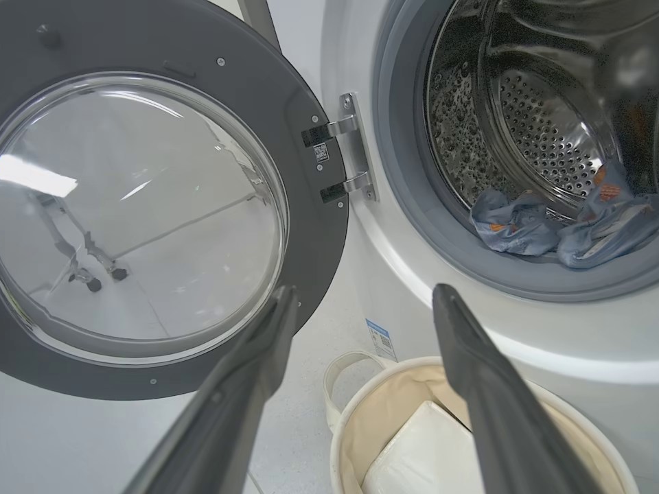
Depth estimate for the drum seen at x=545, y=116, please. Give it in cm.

57.6 centimetres

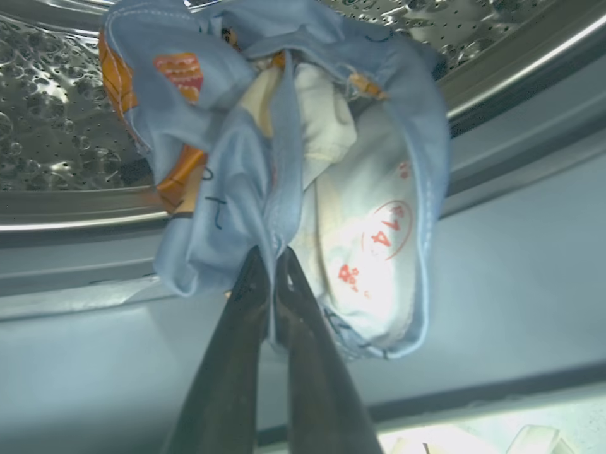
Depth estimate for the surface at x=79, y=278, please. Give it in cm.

12.1 centimetres

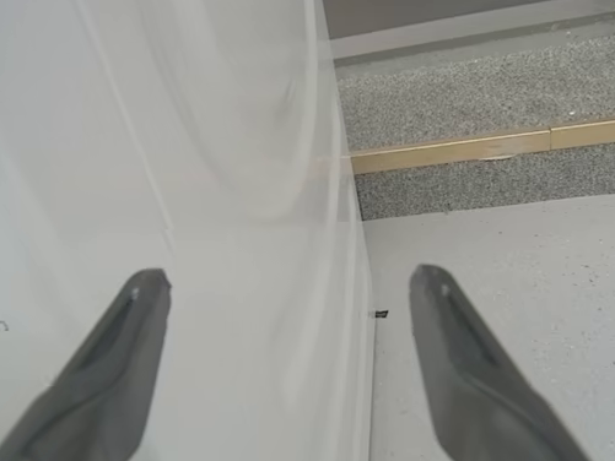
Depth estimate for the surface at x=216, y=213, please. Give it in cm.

24.3 centimetres

